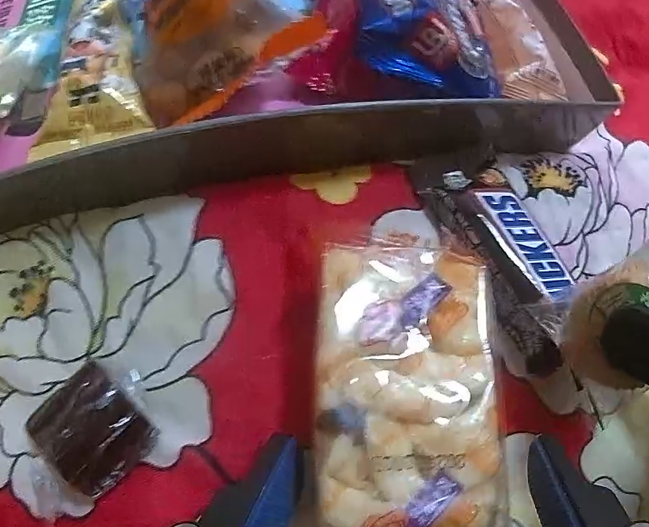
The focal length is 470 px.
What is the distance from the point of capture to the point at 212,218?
0.458 ft

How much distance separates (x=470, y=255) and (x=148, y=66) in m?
0.115

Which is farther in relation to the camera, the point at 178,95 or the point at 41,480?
the point at 178,95

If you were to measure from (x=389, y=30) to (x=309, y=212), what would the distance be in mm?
63

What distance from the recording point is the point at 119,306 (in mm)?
128

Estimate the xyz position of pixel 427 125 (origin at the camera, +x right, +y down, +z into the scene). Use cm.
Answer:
(3.2, -4.6, 14.5)

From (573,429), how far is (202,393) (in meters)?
0.120

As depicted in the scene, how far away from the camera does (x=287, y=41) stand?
0.118 meters

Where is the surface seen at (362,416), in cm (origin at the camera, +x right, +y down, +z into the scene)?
(0.8, 3.5, 10.4)

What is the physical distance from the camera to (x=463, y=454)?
0.098 meters

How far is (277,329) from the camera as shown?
0.134m

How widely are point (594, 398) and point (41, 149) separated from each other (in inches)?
7.87

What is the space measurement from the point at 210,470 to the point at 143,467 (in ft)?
0.065

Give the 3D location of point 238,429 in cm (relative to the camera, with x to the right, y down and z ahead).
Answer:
(-2.5, 4.5, 12.3)

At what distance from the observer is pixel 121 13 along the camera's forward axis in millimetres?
135

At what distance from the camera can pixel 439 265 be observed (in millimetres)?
119

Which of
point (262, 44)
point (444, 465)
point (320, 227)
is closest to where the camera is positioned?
point (444, 465)

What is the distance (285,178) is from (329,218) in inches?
0.76

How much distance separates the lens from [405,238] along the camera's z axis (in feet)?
0.500

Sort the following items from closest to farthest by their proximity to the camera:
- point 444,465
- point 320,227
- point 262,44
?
point 444,465
point 262,44
point 320,227

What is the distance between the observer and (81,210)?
0.129 m

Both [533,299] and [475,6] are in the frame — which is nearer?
[533,299]

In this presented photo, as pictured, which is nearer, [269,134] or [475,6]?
[269,134]
